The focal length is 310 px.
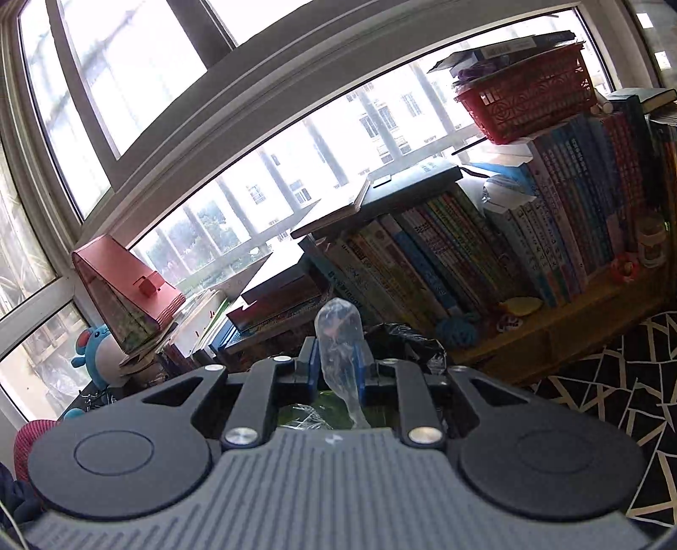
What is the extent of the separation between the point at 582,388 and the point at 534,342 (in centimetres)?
10.2

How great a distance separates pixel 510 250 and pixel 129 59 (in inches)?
32.50

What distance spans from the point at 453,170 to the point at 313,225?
18.7cm

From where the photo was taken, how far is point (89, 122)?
47.0 centimetres

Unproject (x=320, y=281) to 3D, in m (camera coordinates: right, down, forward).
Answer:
(-0.021, 0.014, 0.439)

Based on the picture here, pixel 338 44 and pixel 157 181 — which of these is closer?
pixel 338 44

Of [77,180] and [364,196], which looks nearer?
[364,196]

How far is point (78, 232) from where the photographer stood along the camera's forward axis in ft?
2.219

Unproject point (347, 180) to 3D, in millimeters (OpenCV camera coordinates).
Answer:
(24, -178, 604)

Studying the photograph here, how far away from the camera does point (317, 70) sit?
0.425m

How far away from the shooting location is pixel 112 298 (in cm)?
51.8

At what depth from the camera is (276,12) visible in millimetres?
397

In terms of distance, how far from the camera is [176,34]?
434 millimetres

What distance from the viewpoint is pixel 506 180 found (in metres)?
0.344

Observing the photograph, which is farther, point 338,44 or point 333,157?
point 333,157

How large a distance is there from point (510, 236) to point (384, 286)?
0.186 metres

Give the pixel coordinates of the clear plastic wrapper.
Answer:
[339,356]

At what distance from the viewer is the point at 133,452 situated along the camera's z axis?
4.2cm
